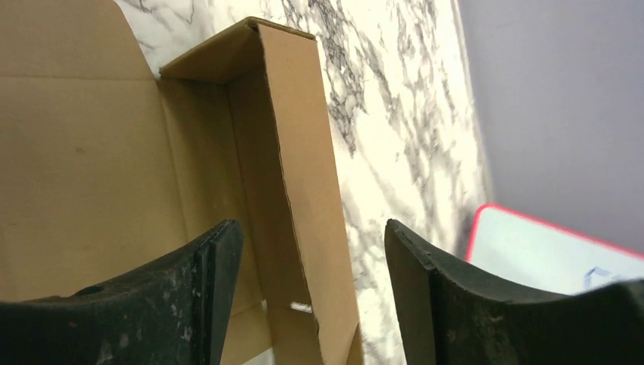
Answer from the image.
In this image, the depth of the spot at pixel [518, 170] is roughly 23.4 inches.
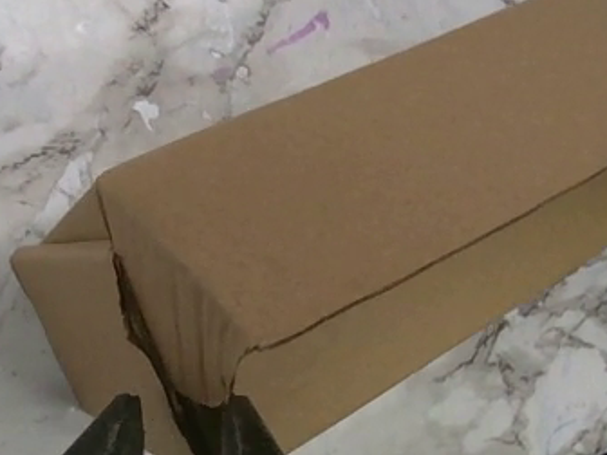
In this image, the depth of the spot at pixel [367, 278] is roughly 4.7 inches.
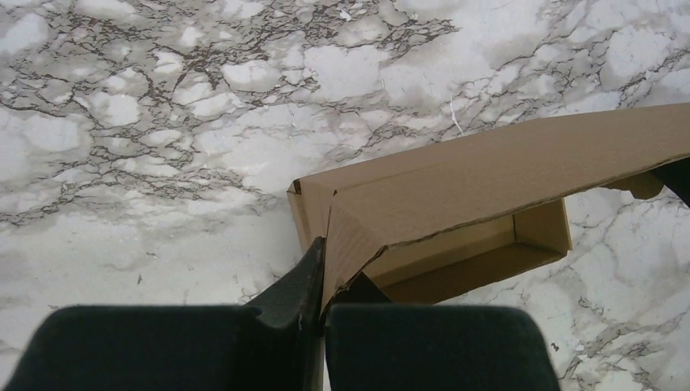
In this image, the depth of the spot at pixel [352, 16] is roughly 10.4 inches.
